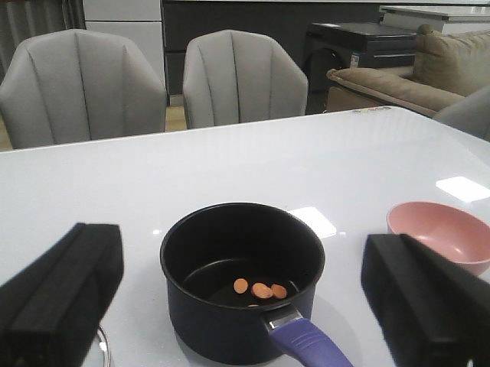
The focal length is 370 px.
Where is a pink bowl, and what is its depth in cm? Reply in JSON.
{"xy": [455, 233], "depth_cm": 51.9}
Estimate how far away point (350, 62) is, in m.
1.885
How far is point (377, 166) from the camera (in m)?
0.757
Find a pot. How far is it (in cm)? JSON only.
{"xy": [222, 244], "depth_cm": 47.0}
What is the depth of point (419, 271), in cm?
8.8
